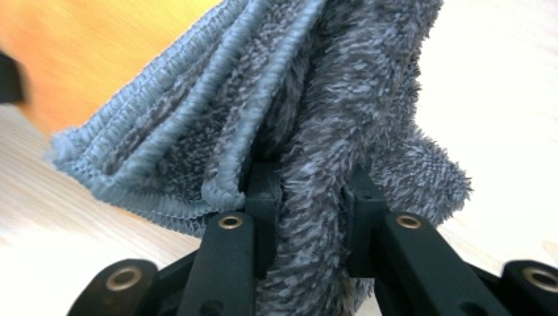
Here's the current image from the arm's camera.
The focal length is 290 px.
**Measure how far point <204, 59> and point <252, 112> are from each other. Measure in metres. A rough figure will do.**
0.02 m.

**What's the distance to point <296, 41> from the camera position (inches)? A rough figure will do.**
3 in.

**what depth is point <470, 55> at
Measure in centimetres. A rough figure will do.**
22 cm.

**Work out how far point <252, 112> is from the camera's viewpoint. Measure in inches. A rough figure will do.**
3 in.

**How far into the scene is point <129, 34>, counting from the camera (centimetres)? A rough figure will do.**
9 cm.

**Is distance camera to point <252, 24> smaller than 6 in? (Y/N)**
Y.

